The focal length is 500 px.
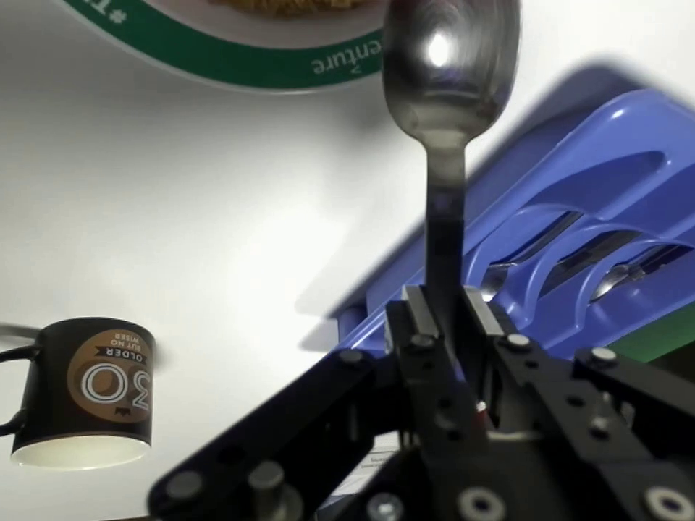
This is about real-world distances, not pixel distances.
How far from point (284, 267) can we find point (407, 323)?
22.8cm

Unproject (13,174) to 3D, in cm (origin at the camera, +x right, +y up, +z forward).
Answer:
(-16.8, 4.3, 24.9)

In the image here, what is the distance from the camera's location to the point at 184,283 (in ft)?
1.169

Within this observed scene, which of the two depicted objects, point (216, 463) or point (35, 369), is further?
point (35, 369)

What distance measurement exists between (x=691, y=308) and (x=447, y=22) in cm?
57.8

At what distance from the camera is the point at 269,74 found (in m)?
0.164

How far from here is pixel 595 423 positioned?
8.9 cm

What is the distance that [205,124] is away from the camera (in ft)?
0.796

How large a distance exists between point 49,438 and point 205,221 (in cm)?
17.5

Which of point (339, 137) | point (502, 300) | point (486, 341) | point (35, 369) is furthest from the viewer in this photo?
point (502, 300)

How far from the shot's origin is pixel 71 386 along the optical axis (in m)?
0.340

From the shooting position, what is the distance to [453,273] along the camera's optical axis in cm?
15.9

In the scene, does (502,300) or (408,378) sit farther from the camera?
(502,300)

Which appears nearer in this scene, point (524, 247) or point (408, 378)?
point (408, 378)

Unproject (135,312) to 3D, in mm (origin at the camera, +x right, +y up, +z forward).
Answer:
(-162, -39, 377)

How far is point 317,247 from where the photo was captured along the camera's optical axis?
0.346m

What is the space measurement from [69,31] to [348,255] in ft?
0.714

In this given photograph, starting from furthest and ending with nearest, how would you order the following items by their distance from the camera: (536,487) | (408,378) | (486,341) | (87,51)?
1. (87,51)
2. (486,341)
3. (408,378)
4. (536,487)

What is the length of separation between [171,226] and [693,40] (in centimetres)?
30.0

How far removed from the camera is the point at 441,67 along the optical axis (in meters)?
0.140

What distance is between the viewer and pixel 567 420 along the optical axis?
89 mm

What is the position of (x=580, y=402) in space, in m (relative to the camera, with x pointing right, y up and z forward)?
(0.045, -0.027, 0.096)

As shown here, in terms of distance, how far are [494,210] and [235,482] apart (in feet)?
0.723
